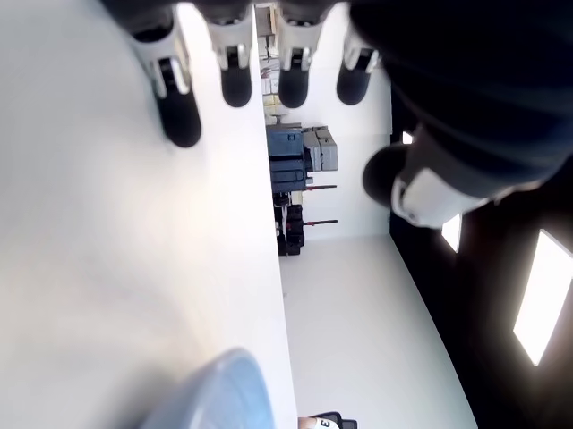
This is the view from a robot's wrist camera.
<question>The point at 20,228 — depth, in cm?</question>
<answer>It's roughly 5.2 cm from the lens.</answer>
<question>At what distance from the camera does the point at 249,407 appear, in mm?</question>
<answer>It's roughly 130 mm from the lens.</answer>
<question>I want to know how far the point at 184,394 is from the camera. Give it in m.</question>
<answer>Depth: 0.073 m.</answer>
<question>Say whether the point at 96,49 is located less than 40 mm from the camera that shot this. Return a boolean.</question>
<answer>False</answer>
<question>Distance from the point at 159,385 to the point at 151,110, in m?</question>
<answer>About 0.086 m apart.</answer>
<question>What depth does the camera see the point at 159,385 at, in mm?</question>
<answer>About 103 mm.</answer>
